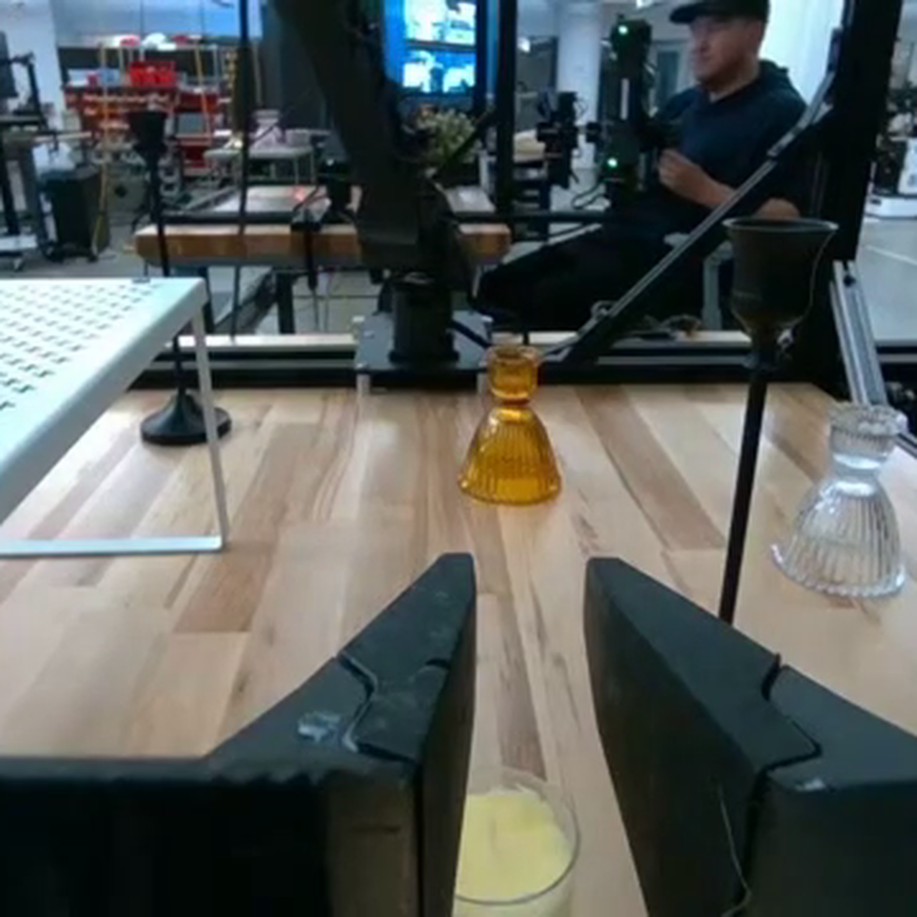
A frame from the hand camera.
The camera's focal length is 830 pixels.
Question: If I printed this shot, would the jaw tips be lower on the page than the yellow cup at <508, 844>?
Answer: No.

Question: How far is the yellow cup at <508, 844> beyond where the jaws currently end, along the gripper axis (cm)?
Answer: About 9 cm, forward only.

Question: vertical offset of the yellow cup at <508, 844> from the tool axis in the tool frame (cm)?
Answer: Go 13 cm down.

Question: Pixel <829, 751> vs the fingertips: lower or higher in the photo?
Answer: Pixel <829, 751> is lower in the photo.

